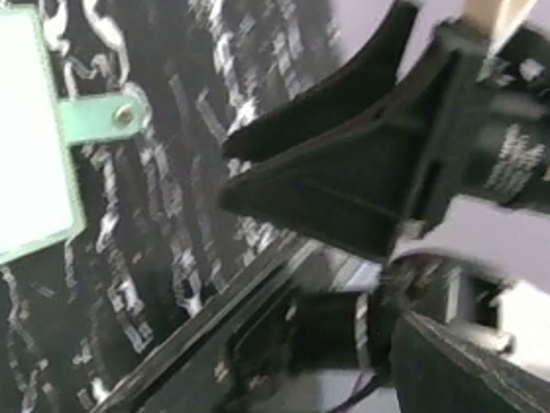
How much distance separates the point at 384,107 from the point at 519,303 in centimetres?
24.8

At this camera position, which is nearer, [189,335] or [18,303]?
[18,303]

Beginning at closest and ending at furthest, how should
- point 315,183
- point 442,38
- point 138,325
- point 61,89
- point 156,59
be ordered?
point 442,38, point 315,183, point 61,89, point 138,325, point 156,59

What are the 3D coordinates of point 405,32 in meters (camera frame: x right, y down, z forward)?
(0.063, -0.085, 0.392)

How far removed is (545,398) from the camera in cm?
10.2

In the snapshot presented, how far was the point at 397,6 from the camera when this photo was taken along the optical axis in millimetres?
397

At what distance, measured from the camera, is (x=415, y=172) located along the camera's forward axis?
1.098 feet

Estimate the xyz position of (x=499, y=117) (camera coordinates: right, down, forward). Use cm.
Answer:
(9.8, -3.9, 35.6)

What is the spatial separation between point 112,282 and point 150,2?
0.17 metres

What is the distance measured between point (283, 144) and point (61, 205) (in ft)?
0.42

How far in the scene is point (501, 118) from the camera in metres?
0.36

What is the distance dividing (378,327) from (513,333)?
86 millimetres

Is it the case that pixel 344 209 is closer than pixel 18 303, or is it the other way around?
pixel 18 303

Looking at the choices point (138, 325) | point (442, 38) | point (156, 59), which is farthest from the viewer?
point (156, 59)

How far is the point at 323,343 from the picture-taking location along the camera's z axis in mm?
556

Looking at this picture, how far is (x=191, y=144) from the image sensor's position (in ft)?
1.58

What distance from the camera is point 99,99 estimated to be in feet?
1.22

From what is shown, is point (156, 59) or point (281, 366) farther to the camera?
point (281, 366)

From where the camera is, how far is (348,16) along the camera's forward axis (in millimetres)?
782

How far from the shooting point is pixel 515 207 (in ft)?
1.23

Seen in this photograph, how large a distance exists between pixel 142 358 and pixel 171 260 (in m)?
0.07

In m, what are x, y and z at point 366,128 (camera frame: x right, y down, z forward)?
(0.037, -0.032, 0.334)

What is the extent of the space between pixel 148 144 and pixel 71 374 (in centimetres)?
14.4
